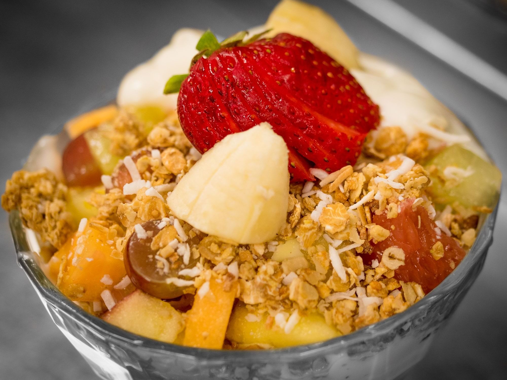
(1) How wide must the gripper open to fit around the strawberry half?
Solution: 3.0 centimeters
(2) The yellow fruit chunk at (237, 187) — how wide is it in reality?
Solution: 2.3 centimeters
